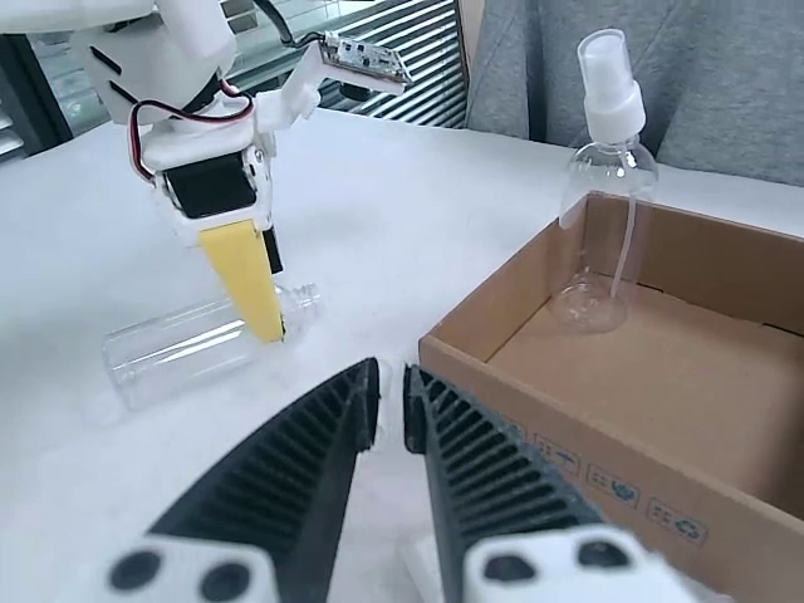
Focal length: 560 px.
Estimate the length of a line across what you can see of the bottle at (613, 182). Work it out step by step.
True size: about 4.1 cm
Opposite edges: (566, 176), (655, 188)
Size in the image = sqrt((655 - 566)^2 + (188 - 176)^2) = 90 px
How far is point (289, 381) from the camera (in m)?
0.294
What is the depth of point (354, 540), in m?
0.227
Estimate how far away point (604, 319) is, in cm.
30.9
